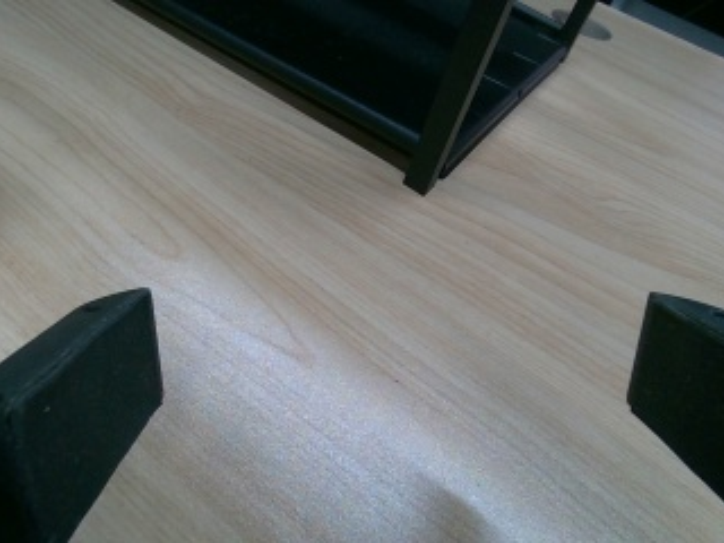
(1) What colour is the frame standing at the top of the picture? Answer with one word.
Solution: Black
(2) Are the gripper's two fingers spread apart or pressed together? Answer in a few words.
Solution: Spread apart
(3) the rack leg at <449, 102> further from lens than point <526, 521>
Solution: Yep.
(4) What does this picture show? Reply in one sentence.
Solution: A gripper's two dark fingers are held over a light wood-grain surface, with a black rack-like frame standing on it at the top.
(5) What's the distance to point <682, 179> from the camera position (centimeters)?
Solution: 24.3 centimeters.
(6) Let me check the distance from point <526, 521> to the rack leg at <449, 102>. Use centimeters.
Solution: 12.2 centimeters.
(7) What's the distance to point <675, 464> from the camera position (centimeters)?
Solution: 13.2 centimeters.
